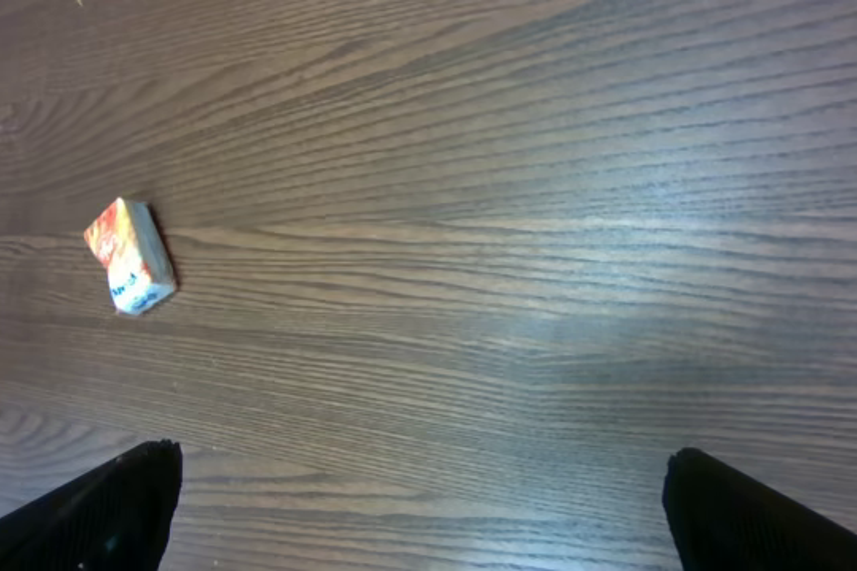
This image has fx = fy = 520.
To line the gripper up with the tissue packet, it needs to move 22.8 centimetres to the left.
